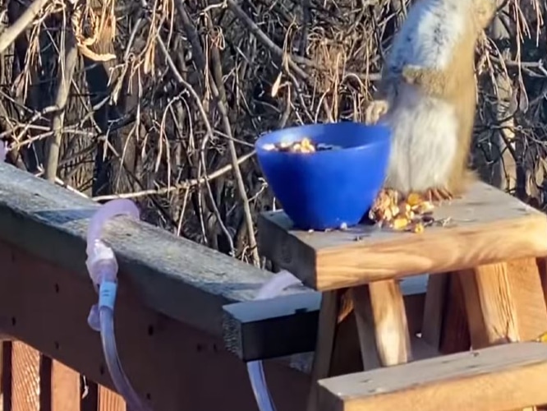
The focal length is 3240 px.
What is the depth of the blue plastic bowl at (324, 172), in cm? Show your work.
Opposite edges: (256, 155), (389, 155)
Actual size ≈ 10.4 cm
Apparent size = 389 - 256 = 133 px
Distance = focal length · actual size / apparent size = 3240 · 10.4 / 133 = 253.4 cm
